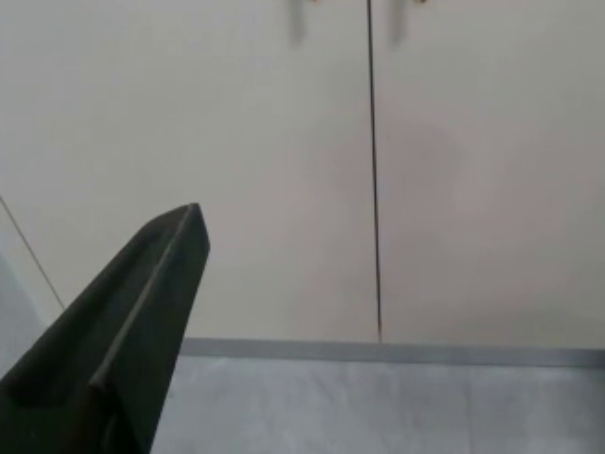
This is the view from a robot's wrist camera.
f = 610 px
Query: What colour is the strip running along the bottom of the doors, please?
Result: Grey.
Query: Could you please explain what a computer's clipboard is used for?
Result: It temporarily holds copied or cut content so that it can be pasted elsewhere.
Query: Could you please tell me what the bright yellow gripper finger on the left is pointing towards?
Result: The finger is actually dark, and points towards the doors.
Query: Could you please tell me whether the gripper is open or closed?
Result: Can't tell; only one finger is clearly visible.
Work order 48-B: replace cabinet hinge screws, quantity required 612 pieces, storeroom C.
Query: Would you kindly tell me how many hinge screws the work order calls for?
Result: The work order calls for 612 hinge screws.
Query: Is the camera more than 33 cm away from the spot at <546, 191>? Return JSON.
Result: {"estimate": true}
